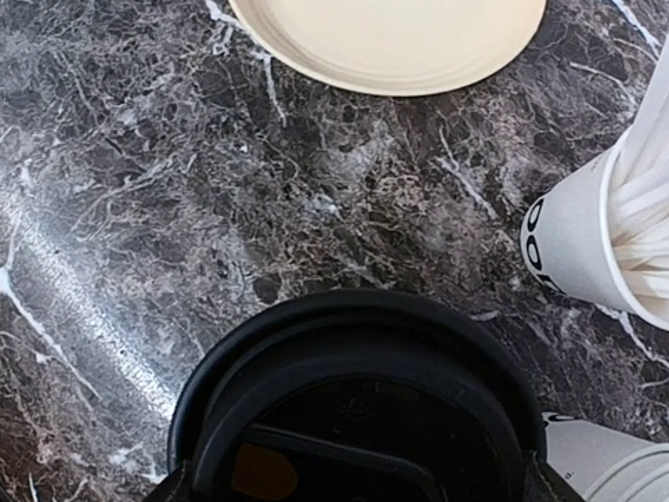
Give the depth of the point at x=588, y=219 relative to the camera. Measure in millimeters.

164

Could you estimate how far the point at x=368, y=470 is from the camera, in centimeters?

8.6

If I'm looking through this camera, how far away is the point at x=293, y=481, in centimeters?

8.8

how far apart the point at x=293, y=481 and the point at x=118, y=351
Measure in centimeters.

20.2

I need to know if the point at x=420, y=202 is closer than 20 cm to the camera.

No.

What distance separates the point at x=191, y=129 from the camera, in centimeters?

26.0

